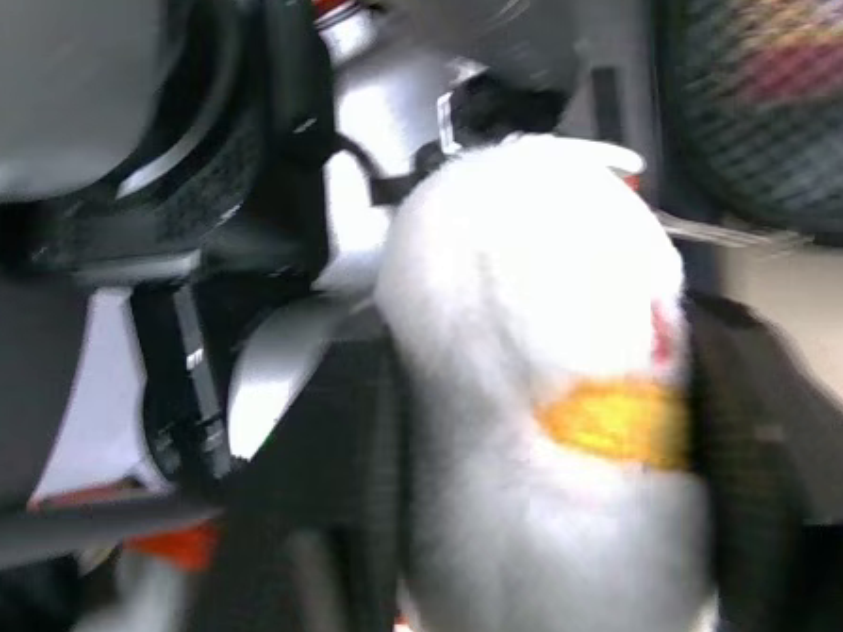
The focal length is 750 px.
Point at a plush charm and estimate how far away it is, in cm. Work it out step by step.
Position in the image: (530, 285)
Edge pixels: (412, 432), (686, 407)
Span in the image = sqrt((686 - 412)^2 + (432 - 407)^2) = 275 px
Physical span: about 2.9 cm
Depth = focal length * physical span / span in the image = 750 * 2.9 / 275 = 7.9 cm
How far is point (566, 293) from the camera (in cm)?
7.7
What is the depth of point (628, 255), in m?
0.082
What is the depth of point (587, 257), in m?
0.080
